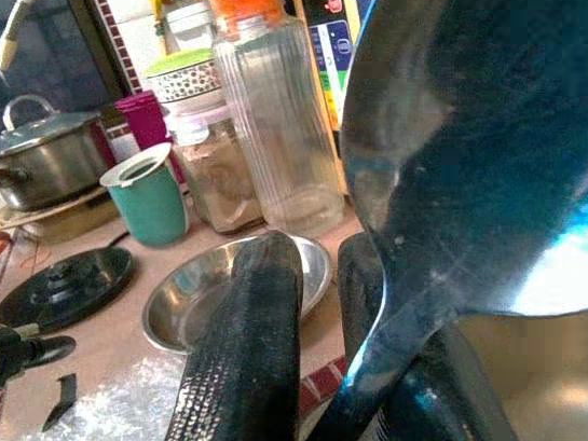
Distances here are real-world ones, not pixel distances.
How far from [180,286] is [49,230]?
15.88 inches

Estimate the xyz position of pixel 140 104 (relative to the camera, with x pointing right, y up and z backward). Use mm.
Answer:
(-249, 188, -700)

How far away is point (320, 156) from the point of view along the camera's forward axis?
43.8 centimetres

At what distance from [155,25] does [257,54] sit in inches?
20.21

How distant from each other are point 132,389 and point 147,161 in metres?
0.324

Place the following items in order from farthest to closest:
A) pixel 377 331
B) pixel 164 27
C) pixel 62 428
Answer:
pixel 164 27
pixel 62 428
pixel 377 331

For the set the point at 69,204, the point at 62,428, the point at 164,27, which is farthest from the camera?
the point at 164,27

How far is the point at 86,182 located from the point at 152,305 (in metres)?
0.408

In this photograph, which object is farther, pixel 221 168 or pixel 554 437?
pixel 221 168

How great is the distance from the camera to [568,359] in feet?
1.159

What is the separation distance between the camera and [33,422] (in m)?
0.320

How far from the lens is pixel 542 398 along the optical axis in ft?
1.186

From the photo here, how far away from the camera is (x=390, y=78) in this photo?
0.246 ft

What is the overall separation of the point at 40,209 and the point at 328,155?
49.5cm

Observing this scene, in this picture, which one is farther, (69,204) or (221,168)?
(69,204)

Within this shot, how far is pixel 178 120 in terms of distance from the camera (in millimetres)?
470

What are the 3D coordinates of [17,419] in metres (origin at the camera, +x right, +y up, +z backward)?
(-0.214, -0.154, -0.326)

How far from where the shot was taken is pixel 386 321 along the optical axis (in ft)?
0.211

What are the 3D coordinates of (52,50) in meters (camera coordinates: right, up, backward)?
(-0.505, 0.356, -0.899)

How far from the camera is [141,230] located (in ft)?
1.713

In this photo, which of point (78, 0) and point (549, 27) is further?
point (78, 0)

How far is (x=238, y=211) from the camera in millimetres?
493

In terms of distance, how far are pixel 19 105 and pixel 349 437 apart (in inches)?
31.90
